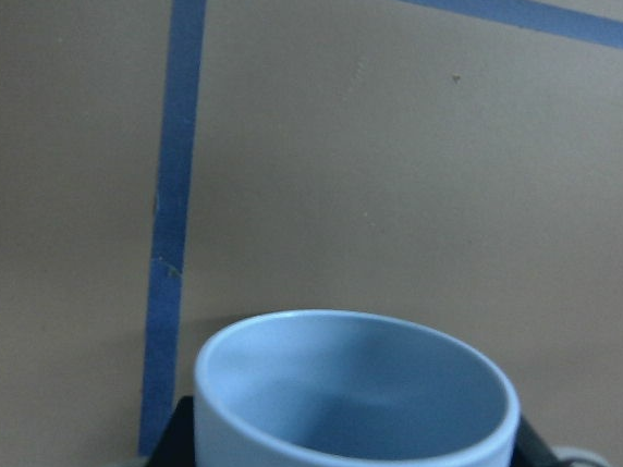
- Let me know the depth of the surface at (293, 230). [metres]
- 0.168 m
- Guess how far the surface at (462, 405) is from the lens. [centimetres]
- 14.4 cm
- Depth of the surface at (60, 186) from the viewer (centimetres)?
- 14.6 cm
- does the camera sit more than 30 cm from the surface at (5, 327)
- nope
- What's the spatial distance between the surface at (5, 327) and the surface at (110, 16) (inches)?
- 3.8 in
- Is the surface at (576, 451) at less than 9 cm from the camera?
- nope
